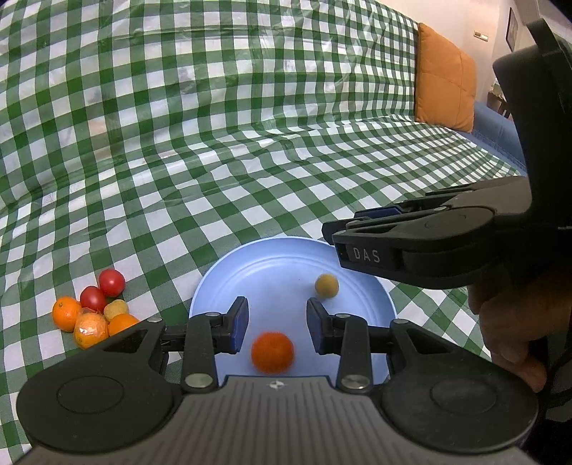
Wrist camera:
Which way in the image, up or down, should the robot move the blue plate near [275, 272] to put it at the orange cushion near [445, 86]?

up

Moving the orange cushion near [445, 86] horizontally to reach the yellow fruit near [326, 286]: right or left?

left

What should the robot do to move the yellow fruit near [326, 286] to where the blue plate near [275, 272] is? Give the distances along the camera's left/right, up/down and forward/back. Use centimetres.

5.4 cm to the left, 1.2 cm up, 3.0 cm forward

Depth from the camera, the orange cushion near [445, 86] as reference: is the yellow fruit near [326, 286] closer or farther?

closer

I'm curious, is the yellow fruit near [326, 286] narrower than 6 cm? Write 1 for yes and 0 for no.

1

